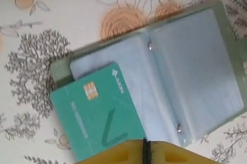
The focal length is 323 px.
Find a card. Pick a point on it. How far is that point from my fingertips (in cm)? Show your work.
Where the fingertips would meet: pixel (146, 156), depth ≈ 9.4 cm
Card: pixel (101, 113), depth ≈ 22.8 cm
Forward = object depth − fingertip depth = 22.8 − 9.4 = 13.4 cm
Right of the fingertips ≈ -3.0 cm
Down from the fingertips ≈ 1.9 cm
Distance = √(forward² + right² + down²) = √(13.4² + (-3.0)² + 1.9²) = 13.9 cm
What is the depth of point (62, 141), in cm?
22.6
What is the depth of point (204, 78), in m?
0.271
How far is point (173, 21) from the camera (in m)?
0.263
